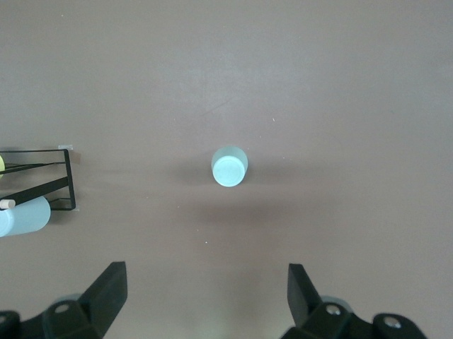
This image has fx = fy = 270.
Prompt: I'm about to grab the light blue cup located at (230, 162). How wide is it?
[1] 6 cm
[2] 12 cm
Response: 1

Prompt: Find the distance between the light blue cup located at (230, 162) and the camera.
[1] 195 cm
[2] 96 cm
[3] 48 cm
Response: 3

